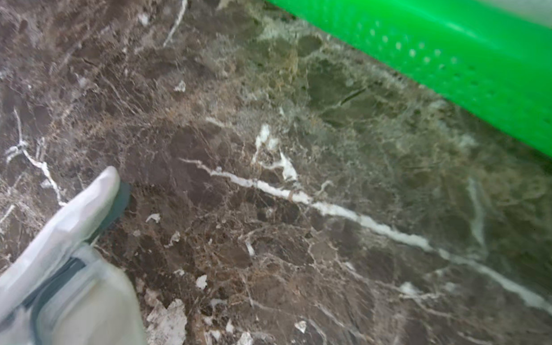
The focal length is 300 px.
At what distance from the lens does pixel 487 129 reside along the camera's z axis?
0.19m

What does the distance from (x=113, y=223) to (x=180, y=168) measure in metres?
0.07

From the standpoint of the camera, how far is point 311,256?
188mm

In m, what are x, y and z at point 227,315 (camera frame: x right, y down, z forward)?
(-0.033, 0.089, 0.189)

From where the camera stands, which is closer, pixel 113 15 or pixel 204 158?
pixel 204 158

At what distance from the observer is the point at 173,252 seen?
209 mm

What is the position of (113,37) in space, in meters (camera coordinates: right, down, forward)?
(-0.156, -0.119, 0.277)

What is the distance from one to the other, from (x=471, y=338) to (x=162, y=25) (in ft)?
0.99

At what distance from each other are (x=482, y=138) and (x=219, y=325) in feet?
0.61

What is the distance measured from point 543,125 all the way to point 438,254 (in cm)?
7.0

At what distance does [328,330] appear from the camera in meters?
0.17

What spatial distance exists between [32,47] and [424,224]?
1.316ft

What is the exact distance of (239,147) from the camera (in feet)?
0.71

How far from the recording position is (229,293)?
192 millimetres

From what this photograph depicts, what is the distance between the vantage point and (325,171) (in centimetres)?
19.9

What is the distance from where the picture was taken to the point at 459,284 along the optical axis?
16.9 cm

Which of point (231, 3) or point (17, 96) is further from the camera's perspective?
point (17, 96)

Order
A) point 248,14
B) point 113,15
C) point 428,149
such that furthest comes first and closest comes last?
point 113,15
point 248,14
point 428,149

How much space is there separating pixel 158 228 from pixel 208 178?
0.175 feet

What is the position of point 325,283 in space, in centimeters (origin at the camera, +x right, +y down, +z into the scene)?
(2.9, 6.3, 18.2)

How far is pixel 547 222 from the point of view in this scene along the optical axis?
0.17m

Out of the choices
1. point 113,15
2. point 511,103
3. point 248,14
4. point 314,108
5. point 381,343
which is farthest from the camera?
point 113,15

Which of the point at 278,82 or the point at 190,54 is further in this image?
the point at 190,54
